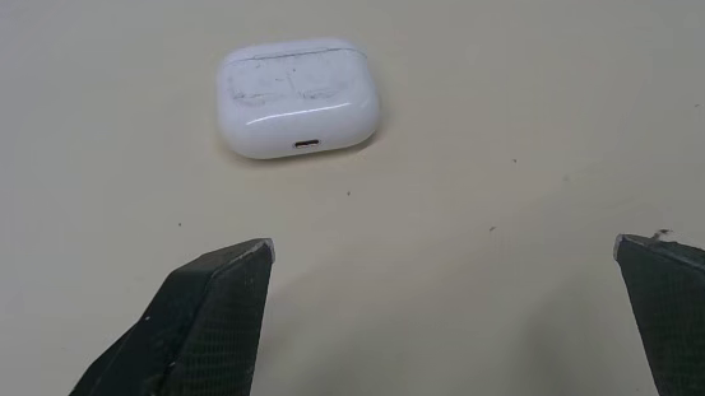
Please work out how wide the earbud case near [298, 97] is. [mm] Approximately 50mm.
